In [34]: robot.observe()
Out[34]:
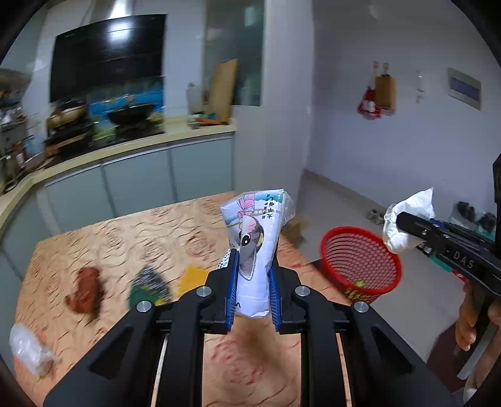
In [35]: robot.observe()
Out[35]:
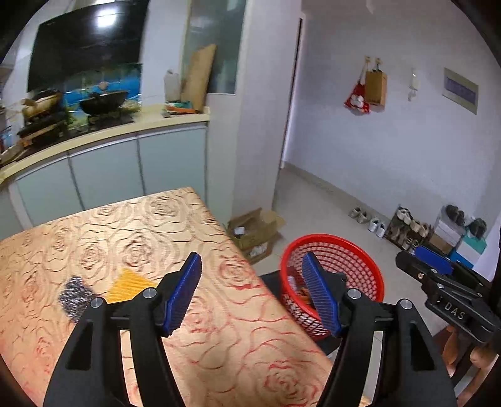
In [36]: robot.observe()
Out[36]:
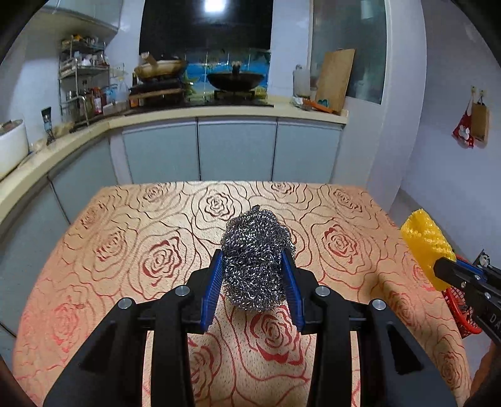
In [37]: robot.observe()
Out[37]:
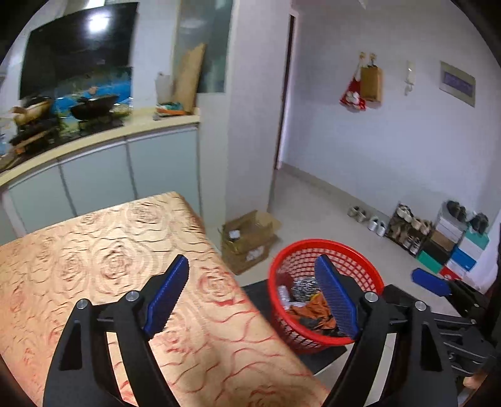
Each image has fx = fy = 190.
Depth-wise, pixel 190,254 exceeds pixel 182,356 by 131 millimetres.
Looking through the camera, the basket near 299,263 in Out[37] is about 361 millimetres away.
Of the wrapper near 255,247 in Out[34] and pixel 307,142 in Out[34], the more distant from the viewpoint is pixel 307,142 in Out[34].
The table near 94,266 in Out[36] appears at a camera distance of 201 millimetres.
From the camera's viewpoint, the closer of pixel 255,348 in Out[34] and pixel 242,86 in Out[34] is pixel 255,348 in Out[34].
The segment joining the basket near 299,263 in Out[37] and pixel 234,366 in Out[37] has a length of 242 millimetres.
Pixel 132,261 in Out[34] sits 310 millimetres from the camera.
